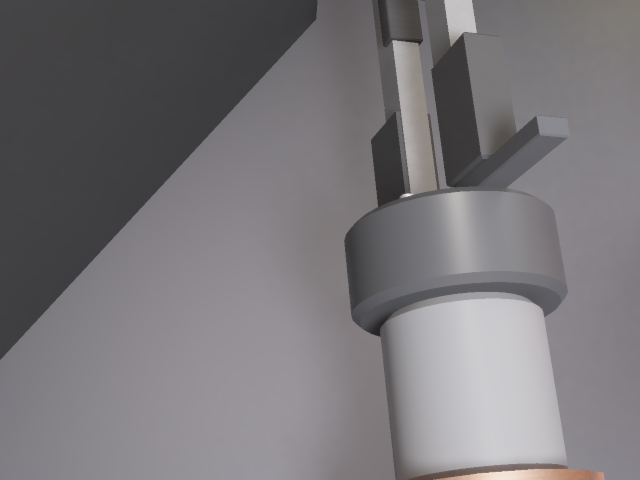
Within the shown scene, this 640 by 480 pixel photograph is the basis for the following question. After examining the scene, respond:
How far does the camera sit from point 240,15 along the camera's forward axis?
0.392 m

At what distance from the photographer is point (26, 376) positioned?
14.75 inches

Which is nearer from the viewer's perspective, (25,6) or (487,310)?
(25,6)

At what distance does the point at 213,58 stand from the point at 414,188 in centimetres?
9.3

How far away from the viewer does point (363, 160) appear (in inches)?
16.84

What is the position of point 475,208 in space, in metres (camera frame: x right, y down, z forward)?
(0.044, -0.009, 0.304)

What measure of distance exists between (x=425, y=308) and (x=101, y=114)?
122 mm

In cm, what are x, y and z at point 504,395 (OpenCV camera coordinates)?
(5.1, 4.3, 29.5)

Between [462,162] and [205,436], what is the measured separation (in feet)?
0.433

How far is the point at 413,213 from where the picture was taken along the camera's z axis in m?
0.307

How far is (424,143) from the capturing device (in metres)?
0.362

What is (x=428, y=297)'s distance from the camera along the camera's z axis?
0.308 m

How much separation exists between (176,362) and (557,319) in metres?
0.141

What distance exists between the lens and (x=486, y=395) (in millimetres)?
294

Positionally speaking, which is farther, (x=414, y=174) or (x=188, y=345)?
(x=188, y=345)

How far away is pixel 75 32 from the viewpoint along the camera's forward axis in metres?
0.304

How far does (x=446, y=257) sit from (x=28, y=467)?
162 mm

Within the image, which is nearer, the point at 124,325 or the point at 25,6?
the point at 25,6

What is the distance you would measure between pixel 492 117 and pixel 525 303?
2.16 inches

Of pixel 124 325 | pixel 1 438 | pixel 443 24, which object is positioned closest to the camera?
pixel 443 24

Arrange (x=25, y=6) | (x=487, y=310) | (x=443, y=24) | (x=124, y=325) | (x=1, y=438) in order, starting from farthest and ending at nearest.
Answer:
(x=124, y=325)
(x=1, y=438)
(x=443, y=24)
(x=487, y=310)
(x=25, y=6)

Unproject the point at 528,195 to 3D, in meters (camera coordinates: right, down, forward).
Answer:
(0.061, -0.013, 0.313)

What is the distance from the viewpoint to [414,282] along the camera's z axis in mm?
301
